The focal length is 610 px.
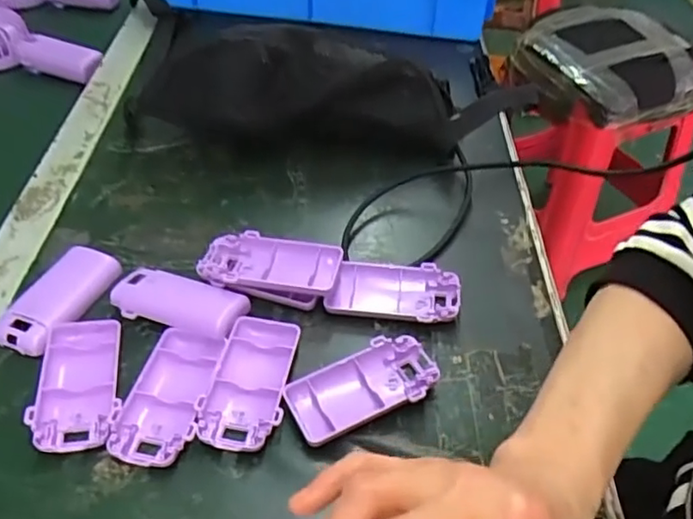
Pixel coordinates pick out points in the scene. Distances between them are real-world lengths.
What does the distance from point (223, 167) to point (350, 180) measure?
0.118 m

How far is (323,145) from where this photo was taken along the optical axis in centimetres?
55.3

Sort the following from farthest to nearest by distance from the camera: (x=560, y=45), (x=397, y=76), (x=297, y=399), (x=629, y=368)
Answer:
(x=560, y=45) > (x=397, y=76) > (x=297, y=399) > (x=629, y=368)

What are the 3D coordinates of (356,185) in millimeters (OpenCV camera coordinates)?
(9, -67, 552)

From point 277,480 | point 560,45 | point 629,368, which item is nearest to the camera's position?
point 629,368

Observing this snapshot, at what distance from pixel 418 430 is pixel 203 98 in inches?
12.48

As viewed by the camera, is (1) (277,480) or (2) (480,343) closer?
(1) (277,480)

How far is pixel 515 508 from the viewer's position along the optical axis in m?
0.217

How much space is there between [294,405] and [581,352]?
0.173 metres

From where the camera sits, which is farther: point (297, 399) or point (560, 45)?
point (560, 45)

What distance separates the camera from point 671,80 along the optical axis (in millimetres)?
1167

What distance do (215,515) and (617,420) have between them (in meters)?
0.217

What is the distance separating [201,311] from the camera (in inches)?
16.39

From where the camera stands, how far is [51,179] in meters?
0.552

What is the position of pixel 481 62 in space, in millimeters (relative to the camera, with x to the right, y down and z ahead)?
(138, -202, 627)

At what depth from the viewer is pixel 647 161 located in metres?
2.137

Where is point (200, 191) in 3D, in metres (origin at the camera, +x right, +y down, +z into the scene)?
(-0.130, -0.060, 0.542)

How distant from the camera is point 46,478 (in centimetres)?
34.8

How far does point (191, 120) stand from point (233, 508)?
327mm

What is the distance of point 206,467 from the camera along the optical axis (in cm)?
35.2

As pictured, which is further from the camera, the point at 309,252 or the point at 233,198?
the point at 233,198

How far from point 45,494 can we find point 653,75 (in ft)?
3.981

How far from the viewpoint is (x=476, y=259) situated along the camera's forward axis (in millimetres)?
467
